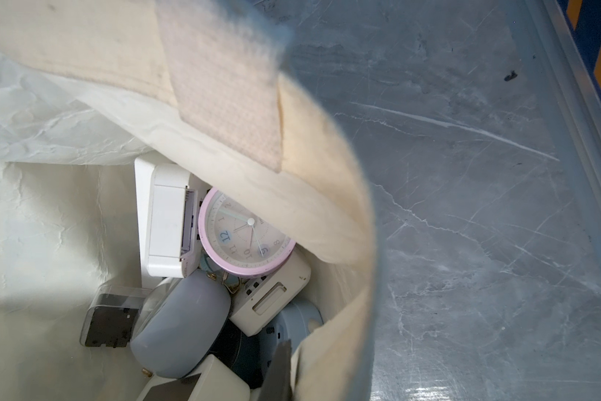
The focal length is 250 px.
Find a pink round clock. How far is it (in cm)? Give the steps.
Location: (245, 244)
Endpoints: (198, 214), (277, 267)
Size in pixels = √((277 - 198)² + (267 - 214)²) = 95 px
Actual size ≈ 7.6 cm
Distance from the camera = focal length × actual size / size in pixels = 250 × 7.6 / 95 = 20.0 cm
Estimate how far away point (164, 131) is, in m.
0.082
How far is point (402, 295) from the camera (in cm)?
28.6
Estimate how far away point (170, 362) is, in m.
0.207
